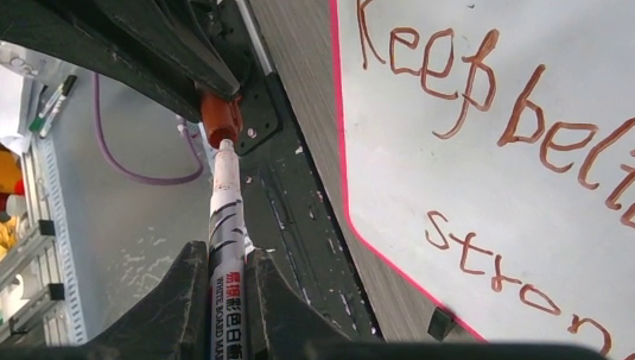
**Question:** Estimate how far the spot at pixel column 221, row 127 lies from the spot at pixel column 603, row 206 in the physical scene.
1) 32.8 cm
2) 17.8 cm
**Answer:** 2) 17.8 cm

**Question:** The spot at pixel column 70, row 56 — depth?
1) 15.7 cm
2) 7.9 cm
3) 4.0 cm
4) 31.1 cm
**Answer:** 1) 15.7 cm

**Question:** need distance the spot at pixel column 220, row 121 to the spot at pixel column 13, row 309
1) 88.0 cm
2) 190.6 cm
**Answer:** 1) 88.0 cm

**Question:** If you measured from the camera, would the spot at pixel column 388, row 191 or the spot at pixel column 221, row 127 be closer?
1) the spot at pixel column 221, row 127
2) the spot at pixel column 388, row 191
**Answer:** 1) the spot at pixel column 221, row 127

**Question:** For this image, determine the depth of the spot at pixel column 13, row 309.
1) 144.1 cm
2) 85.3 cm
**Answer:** 2) 85.3 cm

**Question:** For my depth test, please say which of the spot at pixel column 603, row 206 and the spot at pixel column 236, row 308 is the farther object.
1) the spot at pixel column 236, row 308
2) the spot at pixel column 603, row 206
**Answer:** 2) the spot at pixel column 603, row 206

